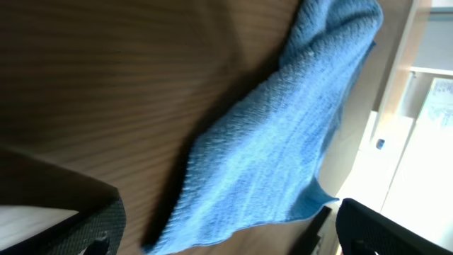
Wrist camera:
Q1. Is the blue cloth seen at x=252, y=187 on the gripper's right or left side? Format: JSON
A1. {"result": "right"}

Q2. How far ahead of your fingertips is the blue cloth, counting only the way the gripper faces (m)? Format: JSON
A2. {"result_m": 0.078}

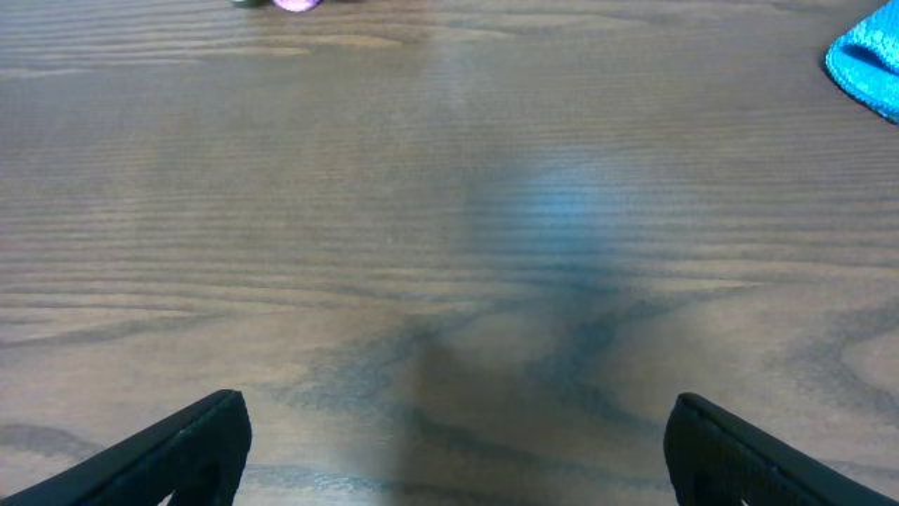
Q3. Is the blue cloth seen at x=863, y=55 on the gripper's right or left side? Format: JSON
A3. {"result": "right"}

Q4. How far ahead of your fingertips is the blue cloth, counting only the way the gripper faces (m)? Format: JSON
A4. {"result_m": 0.206}

